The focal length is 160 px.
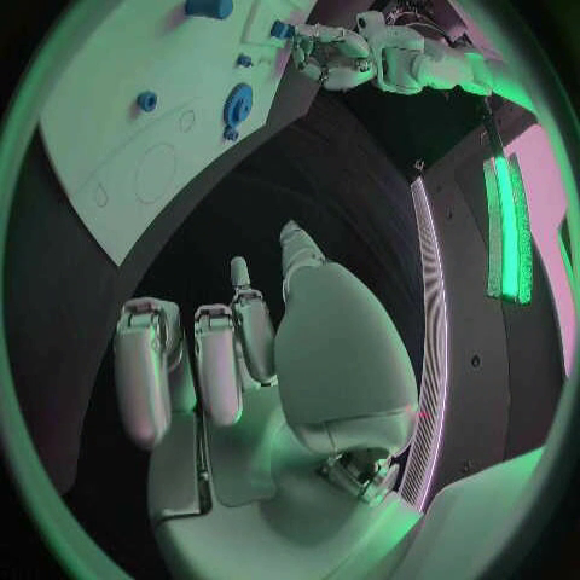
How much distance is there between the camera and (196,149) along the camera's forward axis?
7.22 inches

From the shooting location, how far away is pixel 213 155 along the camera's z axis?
9.17 inches

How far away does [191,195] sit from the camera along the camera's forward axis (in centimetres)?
26.1

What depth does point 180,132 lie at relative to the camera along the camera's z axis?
0.14 metres

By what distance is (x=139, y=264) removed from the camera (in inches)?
7.72

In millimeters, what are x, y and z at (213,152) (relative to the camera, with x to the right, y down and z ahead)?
(-125, -189, 228)

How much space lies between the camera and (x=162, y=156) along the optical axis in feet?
0.44

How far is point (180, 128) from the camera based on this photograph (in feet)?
0.44

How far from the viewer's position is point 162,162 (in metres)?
0.14

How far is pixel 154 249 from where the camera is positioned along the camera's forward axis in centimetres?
22.2

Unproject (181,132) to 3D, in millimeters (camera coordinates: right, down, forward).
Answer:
(-127, -154, 139)

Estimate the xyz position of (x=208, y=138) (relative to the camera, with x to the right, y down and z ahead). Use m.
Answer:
(-0.119, -0.186, 0.193)
